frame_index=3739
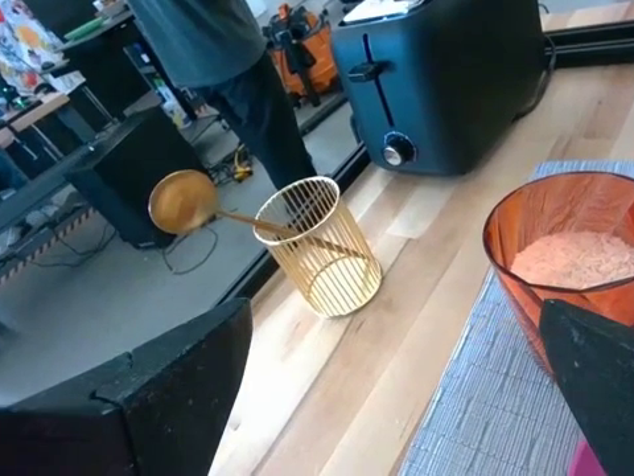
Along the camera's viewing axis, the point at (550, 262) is 0.24 metres out.
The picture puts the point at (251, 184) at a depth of 2.54 metres.
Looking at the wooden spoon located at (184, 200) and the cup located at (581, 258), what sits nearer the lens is the cup.
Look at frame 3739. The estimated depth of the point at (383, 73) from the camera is 0.40 metres.
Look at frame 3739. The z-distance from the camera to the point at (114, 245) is 2.74 metres.
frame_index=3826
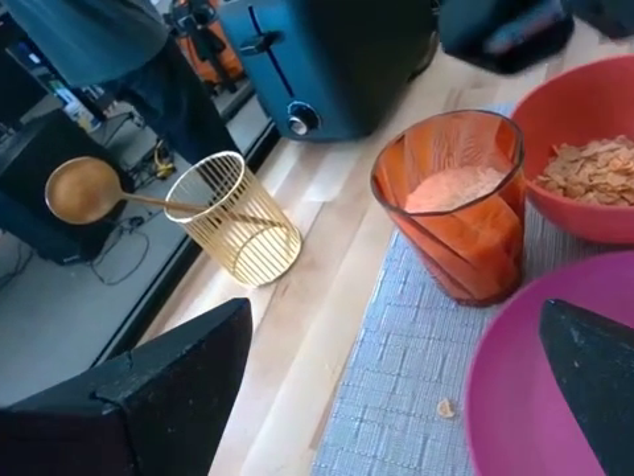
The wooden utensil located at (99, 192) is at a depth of 0.33 metres.
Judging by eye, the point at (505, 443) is 0.22 metres from the camera.
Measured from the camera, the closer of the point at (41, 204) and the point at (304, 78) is the point at (304, 78).
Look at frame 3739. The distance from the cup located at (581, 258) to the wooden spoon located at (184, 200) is 0.26 metres.
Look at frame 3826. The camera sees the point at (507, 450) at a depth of 0.22 metres.
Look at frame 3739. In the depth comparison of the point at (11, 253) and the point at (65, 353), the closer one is the point at (65, 353).
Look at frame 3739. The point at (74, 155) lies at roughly 2.40 metres from the camera.
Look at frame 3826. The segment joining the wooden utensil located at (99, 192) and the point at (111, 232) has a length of 2.30 metres.
